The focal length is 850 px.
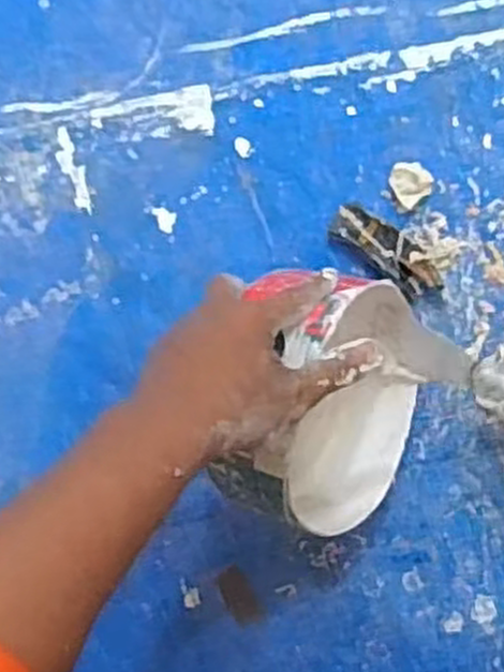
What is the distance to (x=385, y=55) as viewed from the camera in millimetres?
754

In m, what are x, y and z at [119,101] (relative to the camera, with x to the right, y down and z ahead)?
(-0.101, -0.183, 0.766)

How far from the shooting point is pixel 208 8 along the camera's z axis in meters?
0.782

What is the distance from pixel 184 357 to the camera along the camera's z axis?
1.560ft

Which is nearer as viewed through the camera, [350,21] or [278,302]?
[278,302]

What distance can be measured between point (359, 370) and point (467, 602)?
0.261 meters

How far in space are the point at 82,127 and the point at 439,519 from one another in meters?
0.431

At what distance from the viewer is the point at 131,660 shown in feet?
2.164

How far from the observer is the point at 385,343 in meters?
0.648

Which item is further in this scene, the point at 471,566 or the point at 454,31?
the point at 454,31

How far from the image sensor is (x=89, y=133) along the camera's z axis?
2.505ft

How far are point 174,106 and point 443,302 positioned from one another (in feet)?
0.889

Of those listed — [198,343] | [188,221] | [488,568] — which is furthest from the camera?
[188,221]

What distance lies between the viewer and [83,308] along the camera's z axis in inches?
28.72

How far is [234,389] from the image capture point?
18.44 inches

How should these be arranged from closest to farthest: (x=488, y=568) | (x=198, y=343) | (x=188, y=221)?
(x=198, y=343), (x=488, y=568), (x=188, y=221)

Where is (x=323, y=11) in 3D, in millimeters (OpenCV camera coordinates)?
(65, -264, 772)

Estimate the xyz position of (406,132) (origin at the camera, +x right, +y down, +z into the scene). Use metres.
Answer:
(0.133, -0.166, 0.743)

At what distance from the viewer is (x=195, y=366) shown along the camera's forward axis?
18.58 inches

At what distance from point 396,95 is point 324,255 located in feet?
0.487

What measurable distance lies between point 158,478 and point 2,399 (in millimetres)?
323

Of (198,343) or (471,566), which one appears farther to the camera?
(471,566)

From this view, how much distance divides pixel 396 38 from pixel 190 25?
170 mm
